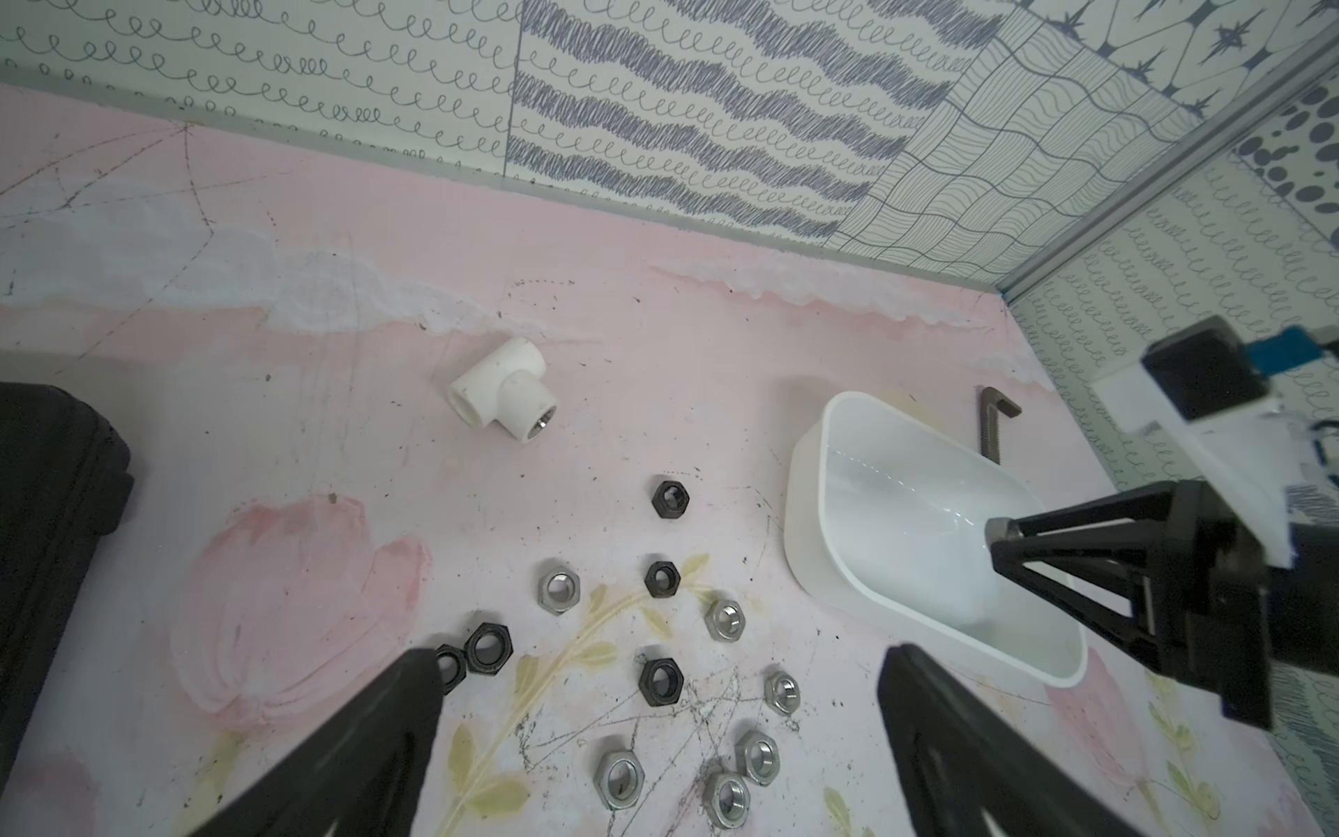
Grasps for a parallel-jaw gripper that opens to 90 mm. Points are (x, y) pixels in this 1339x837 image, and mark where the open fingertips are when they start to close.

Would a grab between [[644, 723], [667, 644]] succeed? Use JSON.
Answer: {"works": true}

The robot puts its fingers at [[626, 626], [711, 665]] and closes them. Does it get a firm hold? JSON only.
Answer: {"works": false, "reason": "slips"}

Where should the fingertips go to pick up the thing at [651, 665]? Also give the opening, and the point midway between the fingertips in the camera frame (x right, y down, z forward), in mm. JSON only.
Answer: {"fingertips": [[652, 638], [664, 729]], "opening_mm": 46, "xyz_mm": [-2, 155, 283]}

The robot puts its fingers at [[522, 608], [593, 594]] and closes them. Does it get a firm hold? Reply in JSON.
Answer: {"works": true}

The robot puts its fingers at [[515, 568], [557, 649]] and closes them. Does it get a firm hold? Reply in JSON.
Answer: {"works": false, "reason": "slips"}

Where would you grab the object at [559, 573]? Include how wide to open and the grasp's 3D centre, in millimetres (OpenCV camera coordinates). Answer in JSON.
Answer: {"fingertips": [[529, 564], [585, 621]], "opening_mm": 48, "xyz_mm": [-64, 105, 286]}

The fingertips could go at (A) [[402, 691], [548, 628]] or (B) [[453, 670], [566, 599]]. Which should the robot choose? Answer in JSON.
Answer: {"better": "A", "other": "blocked"}

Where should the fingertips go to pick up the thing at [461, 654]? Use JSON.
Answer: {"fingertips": [[468, 611], [493, 702]]}

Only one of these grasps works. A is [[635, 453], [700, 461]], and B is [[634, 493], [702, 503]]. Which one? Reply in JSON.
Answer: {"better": "B", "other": "misses"}

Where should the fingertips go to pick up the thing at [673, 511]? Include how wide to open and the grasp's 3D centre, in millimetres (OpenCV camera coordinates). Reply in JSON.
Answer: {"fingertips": [[646, 476], [690, 527]], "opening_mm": 47, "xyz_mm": [5, 64, 343]}

